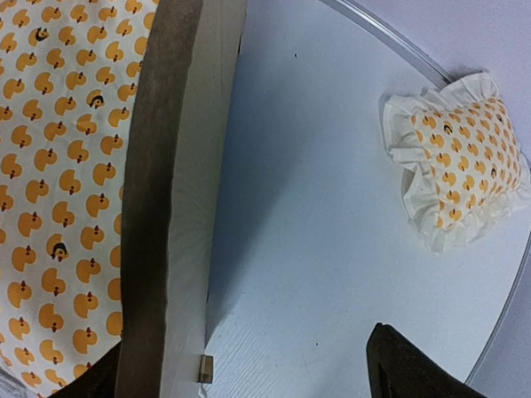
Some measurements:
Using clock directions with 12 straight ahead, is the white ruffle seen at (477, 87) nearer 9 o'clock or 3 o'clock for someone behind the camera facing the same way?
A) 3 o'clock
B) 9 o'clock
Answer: A)
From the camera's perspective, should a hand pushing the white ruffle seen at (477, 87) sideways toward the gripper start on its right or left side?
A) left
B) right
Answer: B)
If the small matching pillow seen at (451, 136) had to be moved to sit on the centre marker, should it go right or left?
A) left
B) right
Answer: A)
